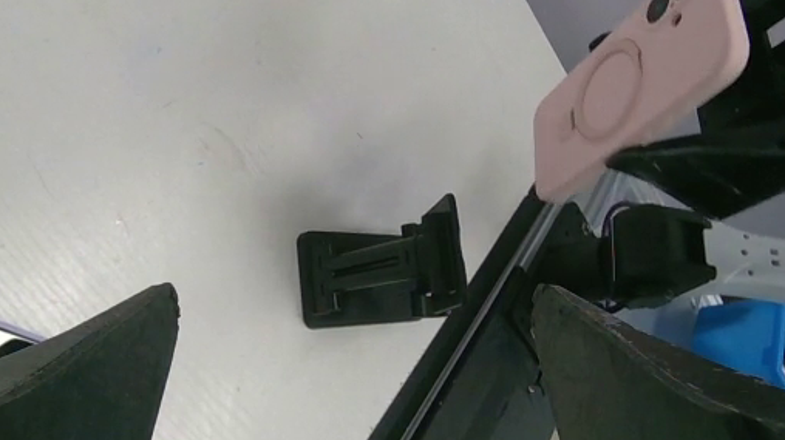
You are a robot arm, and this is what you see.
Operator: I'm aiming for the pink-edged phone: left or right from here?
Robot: right
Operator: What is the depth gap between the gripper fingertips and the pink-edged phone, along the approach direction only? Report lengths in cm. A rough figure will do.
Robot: 17
